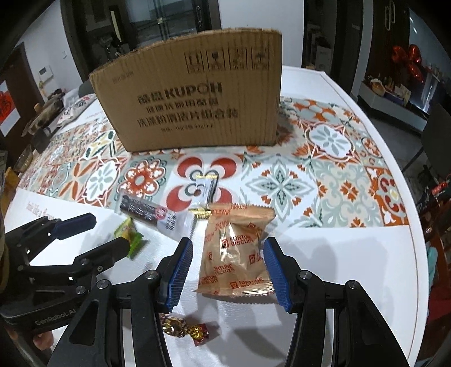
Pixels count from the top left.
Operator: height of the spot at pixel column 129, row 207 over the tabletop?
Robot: roughly 0.016 m
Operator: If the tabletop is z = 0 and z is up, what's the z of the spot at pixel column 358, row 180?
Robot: roughly 0.000 m
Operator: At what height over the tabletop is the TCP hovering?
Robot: roughly 0.033 m
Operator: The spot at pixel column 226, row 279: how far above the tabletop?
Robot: roughly 0.028 m
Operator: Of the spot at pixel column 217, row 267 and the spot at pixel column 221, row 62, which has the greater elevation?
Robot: the spot at pixel column 221, row 62
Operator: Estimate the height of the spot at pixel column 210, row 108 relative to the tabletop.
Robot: roughly 0.065 m
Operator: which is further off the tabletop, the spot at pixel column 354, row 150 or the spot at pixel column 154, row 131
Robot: the spot at pixel column 154, row 131
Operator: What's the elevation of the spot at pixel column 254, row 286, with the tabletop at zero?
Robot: roughly 0.029 m
